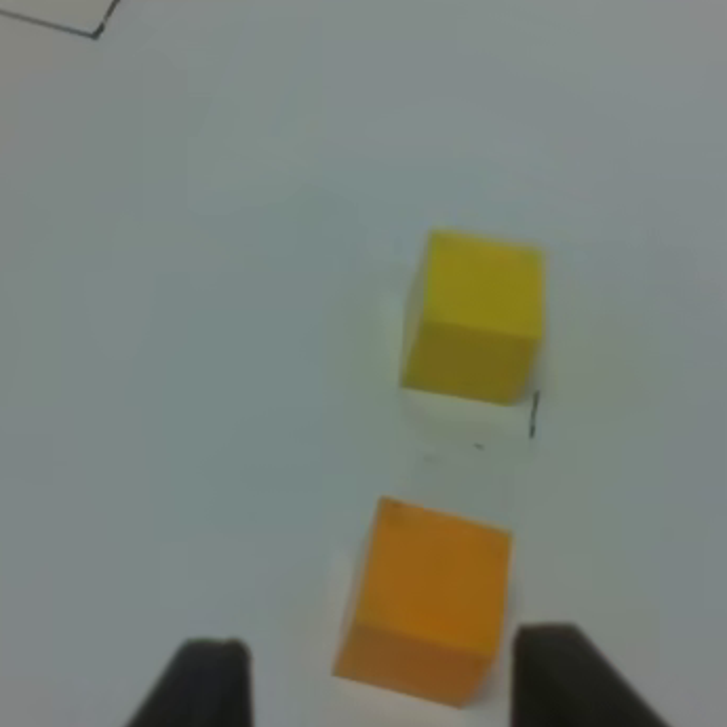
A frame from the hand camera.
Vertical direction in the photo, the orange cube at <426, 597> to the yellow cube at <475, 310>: up.
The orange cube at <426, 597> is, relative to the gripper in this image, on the right.
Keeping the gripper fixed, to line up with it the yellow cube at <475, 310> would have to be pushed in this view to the left.
